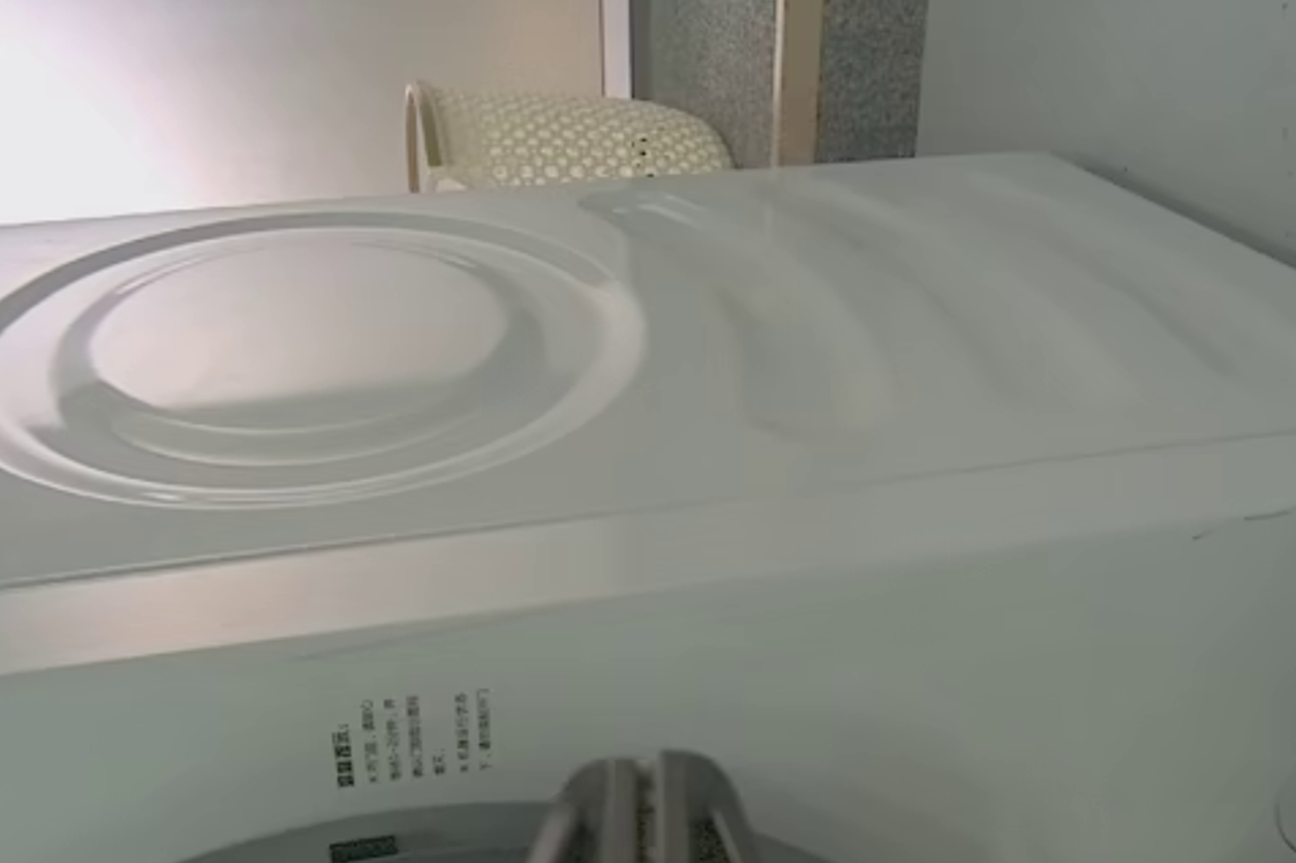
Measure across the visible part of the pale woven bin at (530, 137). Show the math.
Actual span ≈ 24.3 cm
Edge pixels: (407, 137), (717, 137)
Span in pixels = 717 - 407 = 310 px
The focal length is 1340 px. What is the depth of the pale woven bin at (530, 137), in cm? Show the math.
Depth = focal length × actual span / span in pixels = 1340 × 24.3 / 310 = 105.0 cm
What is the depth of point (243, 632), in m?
0.377
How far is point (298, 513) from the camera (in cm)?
41.9
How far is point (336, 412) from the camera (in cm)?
46.3
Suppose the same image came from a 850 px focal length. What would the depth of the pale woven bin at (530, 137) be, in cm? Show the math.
Depth = focal length × actual span / span in pixels = 850 × 24.3 / 310 = 66.6 cm
